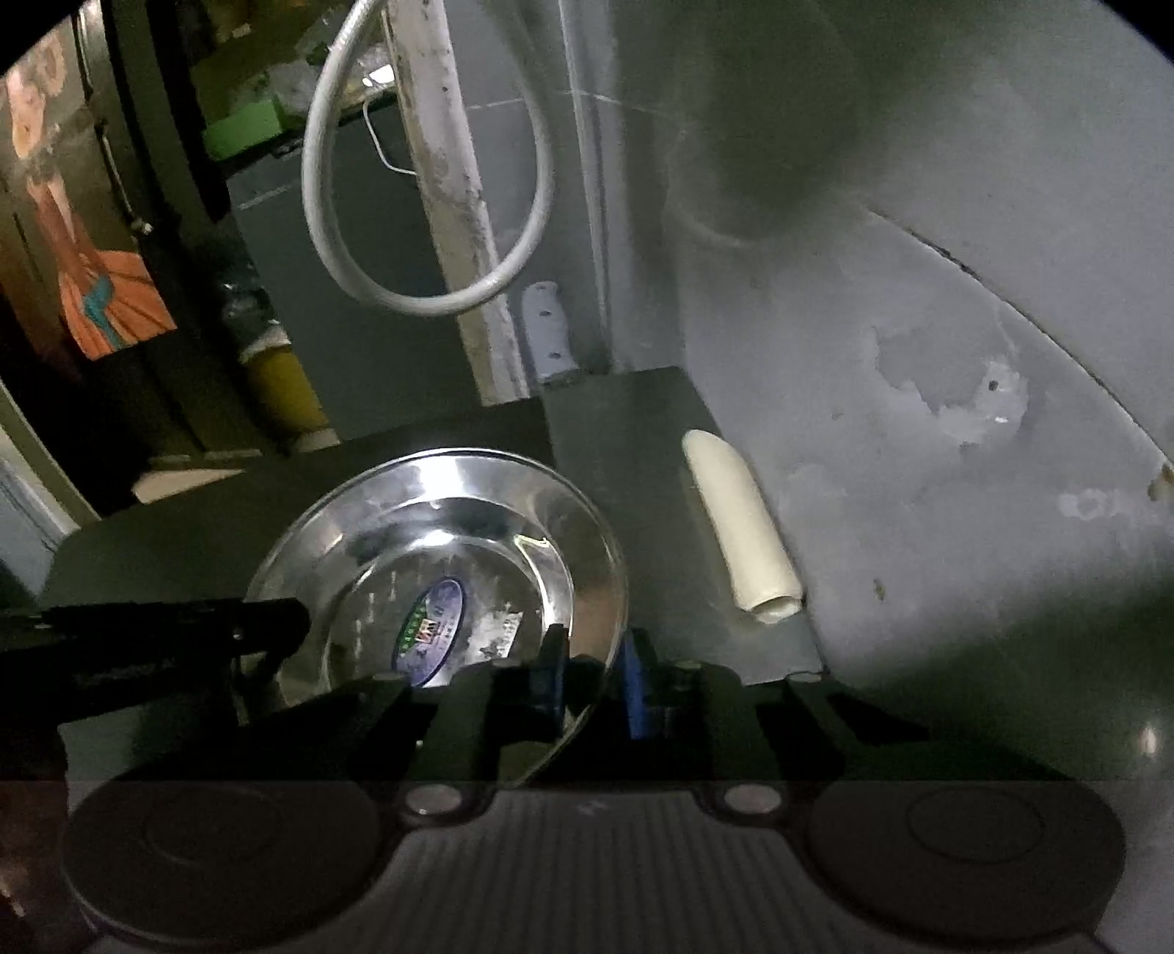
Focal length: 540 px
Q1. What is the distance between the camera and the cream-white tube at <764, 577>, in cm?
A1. 18 centimetres

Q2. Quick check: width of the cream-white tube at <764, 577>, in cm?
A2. 2 centimetres

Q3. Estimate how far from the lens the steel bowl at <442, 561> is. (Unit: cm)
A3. 21 centimetres

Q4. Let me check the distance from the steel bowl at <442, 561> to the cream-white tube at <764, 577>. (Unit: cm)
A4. 12 centimetres

